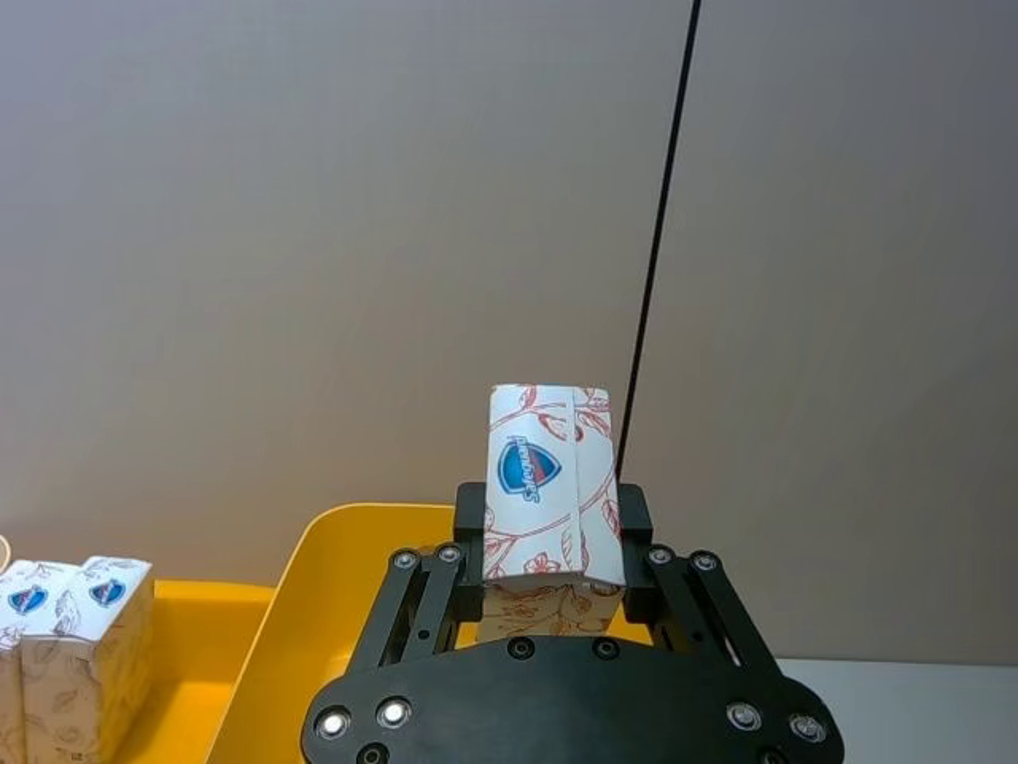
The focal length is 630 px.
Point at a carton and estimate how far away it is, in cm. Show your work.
Location: (552, 548)
Edge pixels: (485, 511), (618, 517)
Apparent span = √((618 - 485)² + (517 - 511)²) = 133 px
Physical span ≈ 3.3 cm
Distance = focal length × physical span / apparent span = 630 × 3.3 / 133 = 15.6 cm
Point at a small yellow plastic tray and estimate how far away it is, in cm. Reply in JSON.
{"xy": [309, 632], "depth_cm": 37.1}
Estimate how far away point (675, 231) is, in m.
0.348
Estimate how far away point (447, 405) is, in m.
0.385
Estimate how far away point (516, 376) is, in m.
0.379
